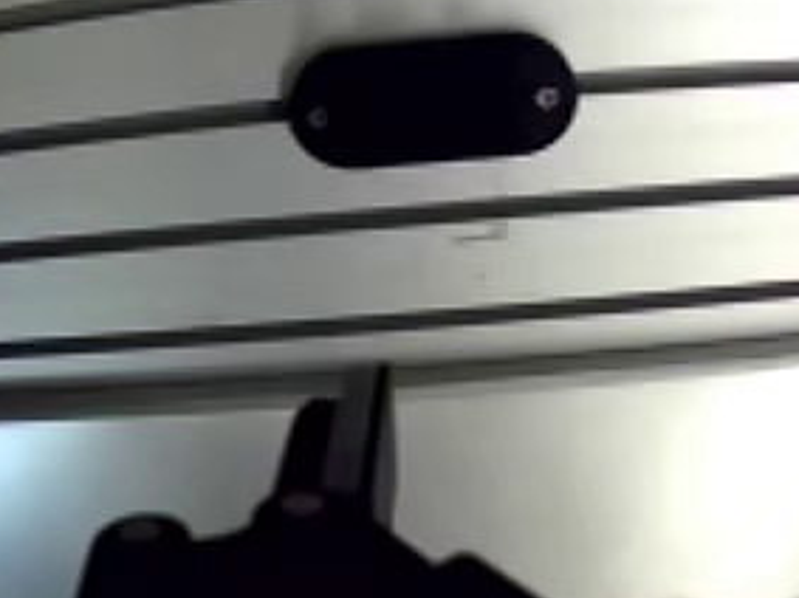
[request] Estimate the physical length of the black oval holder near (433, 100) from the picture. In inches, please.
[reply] It comes to about 4.1 inches.
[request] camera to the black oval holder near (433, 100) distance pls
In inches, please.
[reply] It's about 15.0 inches away.
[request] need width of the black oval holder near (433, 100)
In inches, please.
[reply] About 1.8 inches, judging by the image.
